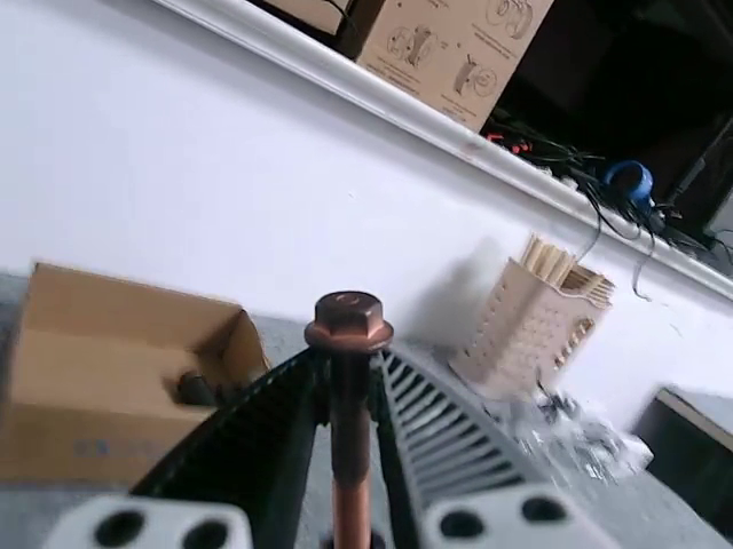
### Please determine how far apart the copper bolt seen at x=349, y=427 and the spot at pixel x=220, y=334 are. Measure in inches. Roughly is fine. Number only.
12

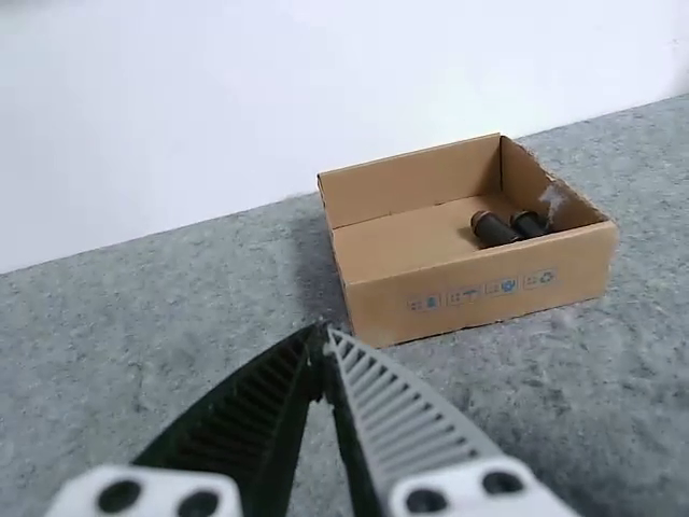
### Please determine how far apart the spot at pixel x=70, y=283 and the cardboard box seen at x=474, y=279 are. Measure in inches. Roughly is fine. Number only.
13

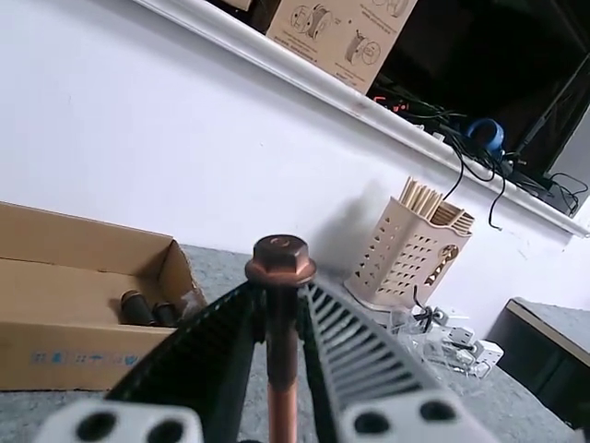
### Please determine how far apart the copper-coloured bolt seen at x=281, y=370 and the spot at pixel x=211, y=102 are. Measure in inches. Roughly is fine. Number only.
16

